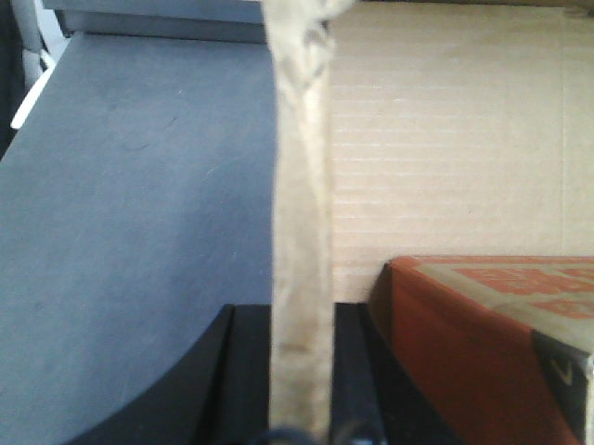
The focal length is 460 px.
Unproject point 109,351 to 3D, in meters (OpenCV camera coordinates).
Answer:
(-0.183, 0.157, 0.485)

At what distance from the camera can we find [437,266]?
22.3 cm

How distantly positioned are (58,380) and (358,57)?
424mm

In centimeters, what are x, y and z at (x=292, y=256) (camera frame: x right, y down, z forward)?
(0.1, 0.8, 7.1)

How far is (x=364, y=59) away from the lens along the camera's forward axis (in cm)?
25.9

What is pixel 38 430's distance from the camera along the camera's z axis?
0.433m

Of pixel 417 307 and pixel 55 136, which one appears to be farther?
pixel 55 136

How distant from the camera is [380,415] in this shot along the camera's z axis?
70 mm

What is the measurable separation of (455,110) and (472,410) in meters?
0.162

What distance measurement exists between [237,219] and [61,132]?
302mm

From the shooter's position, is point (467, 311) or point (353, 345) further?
point (467, 311)

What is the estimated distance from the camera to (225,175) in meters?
0.643

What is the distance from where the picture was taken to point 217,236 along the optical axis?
581 millimetres

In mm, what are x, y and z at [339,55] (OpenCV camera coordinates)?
(30, -83, 260)

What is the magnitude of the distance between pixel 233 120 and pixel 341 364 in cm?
65.0

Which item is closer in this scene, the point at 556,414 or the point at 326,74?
the point at 326,74

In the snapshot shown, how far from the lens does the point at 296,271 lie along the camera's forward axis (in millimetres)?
71

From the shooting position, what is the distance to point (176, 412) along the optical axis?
0.069m

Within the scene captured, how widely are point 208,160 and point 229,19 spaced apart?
271 millimetres

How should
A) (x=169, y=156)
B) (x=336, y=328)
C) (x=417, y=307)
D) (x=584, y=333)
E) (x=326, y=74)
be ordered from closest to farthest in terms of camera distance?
(x=326, y=74)
(x=336, y=328)
(x=584, y=333)
(x=417, y=307)
(x=169, y=156)

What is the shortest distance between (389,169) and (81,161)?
0.517 m

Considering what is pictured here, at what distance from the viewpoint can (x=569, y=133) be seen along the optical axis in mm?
273

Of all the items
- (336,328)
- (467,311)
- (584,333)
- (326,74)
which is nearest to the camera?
(326,74)
